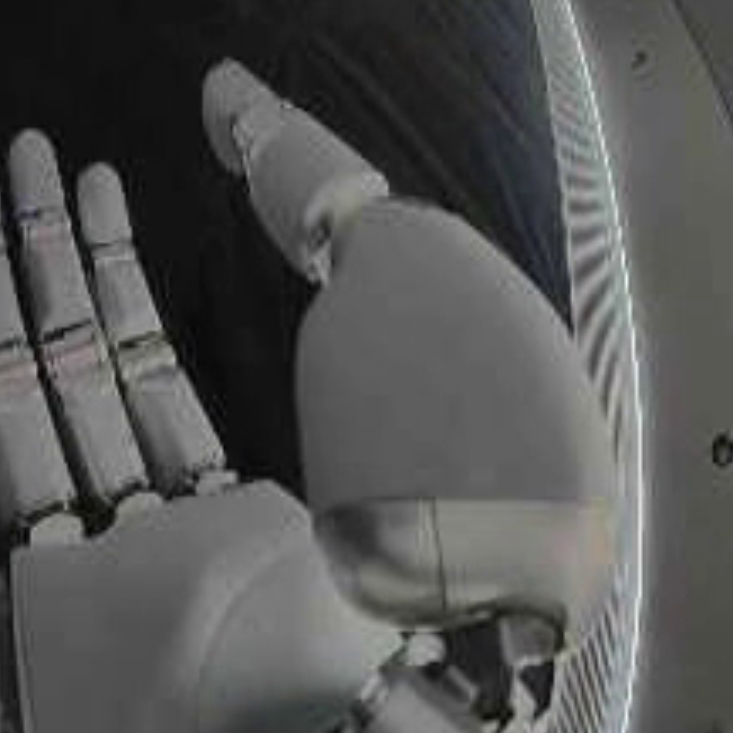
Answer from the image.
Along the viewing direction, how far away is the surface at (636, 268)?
about 1606 mm
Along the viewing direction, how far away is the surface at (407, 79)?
about 1105 mm
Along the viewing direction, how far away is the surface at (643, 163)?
about 1656 mm
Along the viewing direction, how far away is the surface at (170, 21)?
about 613 mm
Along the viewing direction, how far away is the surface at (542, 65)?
about 2026 mm
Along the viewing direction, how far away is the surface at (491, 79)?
about 1506 mm
